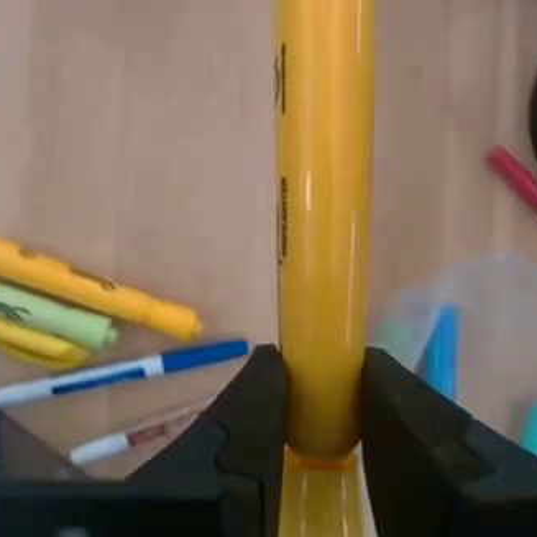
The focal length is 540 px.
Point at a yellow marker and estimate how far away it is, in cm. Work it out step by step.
Pixel: (319, 215)
Opposite edges: (279, 295), (363, 295)
Size in pixels = 363 - 279 = 84 px
Actual size ~ 1.5 cm
Distance from the camera = focal length * actual size / size in pixels = 540 * 1.5 / 84 = 9.6 cm
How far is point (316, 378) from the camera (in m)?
0.097
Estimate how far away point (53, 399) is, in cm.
27.4
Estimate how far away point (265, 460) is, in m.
0.065
